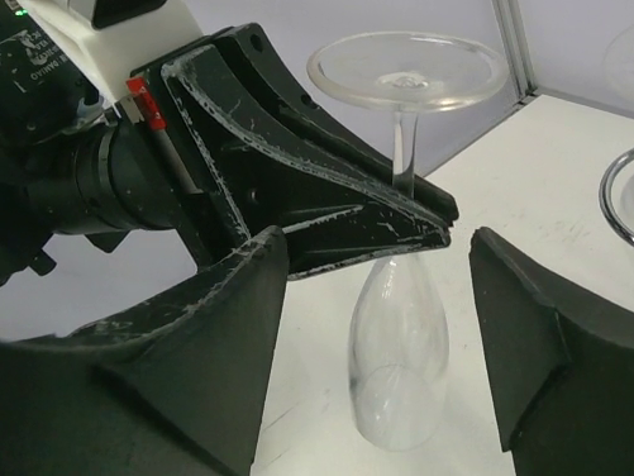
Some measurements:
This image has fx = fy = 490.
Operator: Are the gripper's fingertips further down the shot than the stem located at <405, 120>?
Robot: yes
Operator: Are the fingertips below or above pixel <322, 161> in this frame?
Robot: below
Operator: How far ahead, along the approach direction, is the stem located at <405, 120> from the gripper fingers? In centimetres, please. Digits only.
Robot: 4.7
